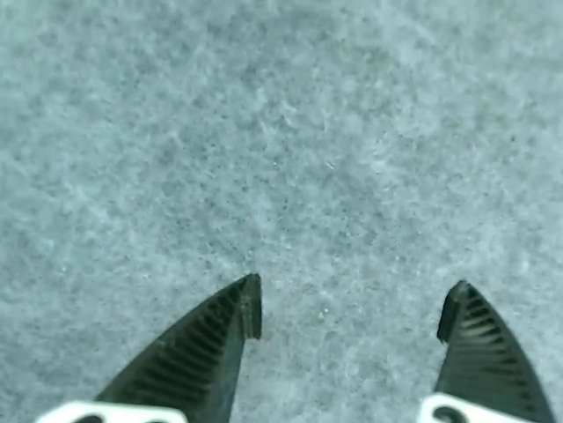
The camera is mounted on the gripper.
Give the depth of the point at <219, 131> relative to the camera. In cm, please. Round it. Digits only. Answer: 13
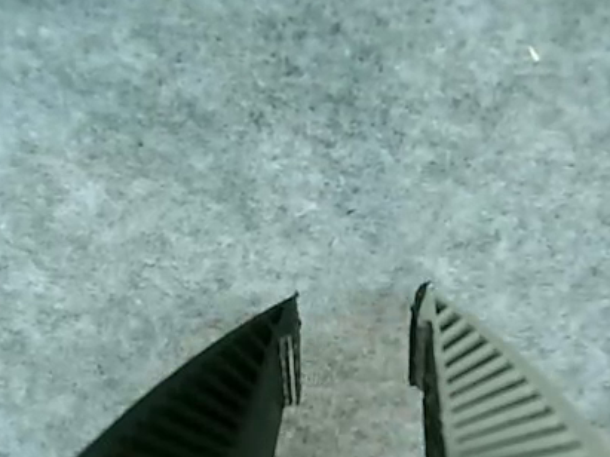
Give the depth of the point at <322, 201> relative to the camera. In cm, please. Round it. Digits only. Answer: 13
